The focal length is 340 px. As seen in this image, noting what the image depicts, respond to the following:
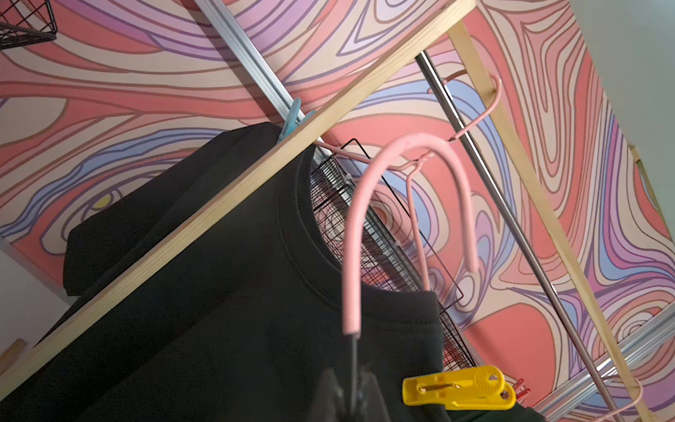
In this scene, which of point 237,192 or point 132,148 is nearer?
point 237,192

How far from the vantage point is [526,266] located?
728mm

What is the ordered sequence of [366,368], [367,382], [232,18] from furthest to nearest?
[232,18] → [366,368] → [367,382]

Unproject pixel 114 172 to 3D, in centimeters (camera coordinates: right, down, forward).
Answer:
(-34.8, -5.7, 53.6)

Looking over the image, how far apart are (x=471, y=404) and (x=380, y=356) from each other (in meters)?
0.052

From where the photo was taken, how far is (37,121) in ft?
1.628

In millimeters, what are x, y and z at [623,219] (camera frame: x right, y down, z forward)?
(607, 16, 727)

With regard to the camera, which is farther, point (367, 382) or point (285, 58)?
point (285, 58)

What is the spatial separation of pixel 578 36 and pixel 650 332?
64.8 cm

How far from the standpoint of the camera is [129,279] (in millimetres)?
269

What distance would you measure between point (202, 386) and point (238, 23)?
42.5 cm

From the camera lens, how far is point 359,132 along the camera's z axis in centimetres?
58.6

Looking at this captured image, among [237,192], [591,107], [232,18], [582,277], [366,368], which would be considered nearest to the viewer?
[366,368]

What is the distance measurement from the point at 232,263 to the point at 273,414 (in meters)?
0.120

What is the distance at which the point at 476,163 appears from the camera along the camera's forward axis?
29.4 centimetres

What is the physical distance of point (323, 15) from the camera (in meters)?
0.519

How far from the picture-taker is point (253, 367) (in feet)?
0.781

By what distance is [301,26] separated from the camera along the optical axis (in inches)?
20.41

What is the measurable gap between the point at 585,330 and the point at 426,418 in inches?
32.14

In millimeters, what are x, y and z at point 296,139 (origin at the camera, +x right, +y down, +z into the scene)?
(-30, -49, 250)

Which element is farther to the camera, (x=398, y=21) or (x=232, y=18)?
(x=398, y=21)

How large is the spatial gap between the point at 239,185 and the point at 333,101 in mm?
91

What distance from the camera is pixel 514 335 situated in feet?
2.536
